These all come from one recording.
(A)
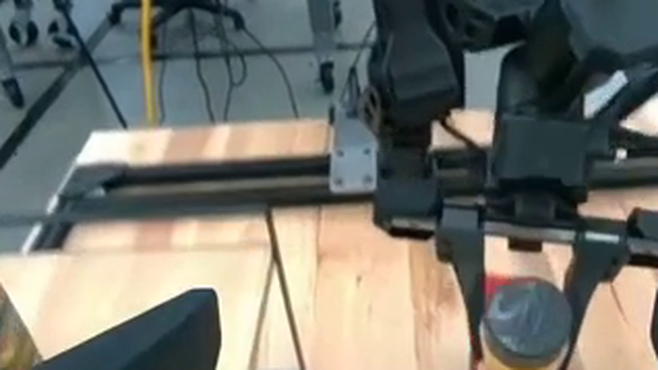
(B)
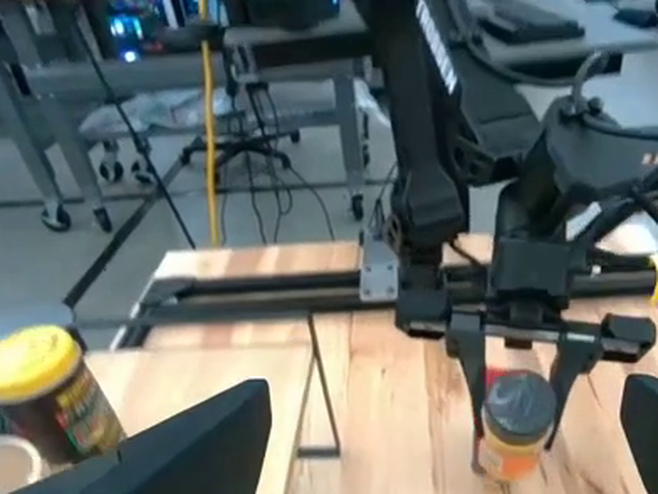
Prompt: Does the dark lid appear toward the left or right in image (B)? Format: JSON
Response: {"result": "right"}

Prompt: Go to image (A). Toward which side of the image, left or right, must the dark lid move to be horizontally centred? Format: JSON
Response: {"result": "left"}

